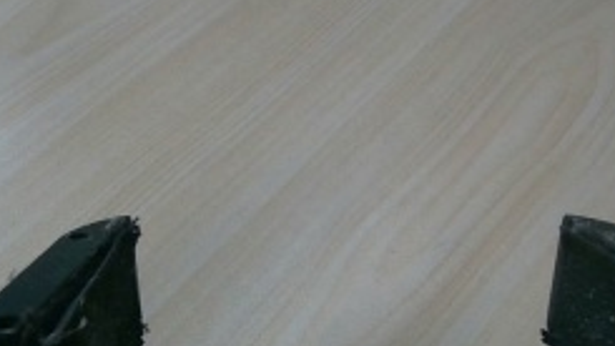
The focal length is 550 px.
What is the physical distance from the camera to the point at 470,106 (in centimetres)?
18.8

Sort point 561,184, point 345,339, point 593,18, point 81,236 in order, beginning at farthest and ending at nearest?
1. point 593,18
2. point 561,184
3. point 345,339
4. point 81,236

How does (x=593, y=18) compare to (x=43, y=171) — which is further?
(x=593, y=18)

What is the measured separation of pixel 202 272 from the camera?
156mm

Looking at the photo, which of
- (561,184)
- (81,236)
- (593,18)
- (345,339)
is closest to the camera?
(81,236)

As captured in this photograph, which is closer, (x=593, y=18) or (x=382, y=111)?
(x=382, y=111)

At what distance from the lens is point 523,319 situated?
0.140 m

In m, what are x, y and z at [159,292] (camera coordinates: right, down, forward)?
(-0.042, 0.034, 0.153)

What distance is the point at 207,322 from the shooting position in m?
0.146

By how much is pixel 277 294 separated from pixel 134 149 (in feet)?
0.249

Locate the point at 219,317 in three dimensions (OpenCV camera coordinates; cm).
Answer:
(-2.4, 4.0, 14.7)

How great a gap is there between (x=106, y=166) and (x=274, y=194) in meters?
0.059

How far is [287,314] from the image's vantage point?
5.75 inches

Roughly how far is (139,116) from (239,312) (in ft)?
0.286

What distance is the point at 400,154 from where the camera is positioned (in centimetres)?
17.7

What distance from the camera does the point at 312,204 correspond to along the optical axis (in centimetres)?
16.8

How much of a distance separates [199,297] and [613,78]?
0.516ft

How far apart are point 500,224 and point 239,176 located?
81mm

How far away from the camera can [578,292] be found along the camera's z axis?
0.290 feet

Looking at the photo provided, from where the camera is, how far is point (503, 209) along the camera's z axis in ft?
0.531

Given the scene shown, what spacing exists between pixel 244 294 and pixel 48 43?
0.147 metres

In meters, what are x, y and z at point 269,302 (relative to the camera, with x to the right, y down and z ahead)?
(-0.010, 0.036, 0.148)

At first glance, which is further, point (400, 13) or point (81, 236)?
point (400, 13)
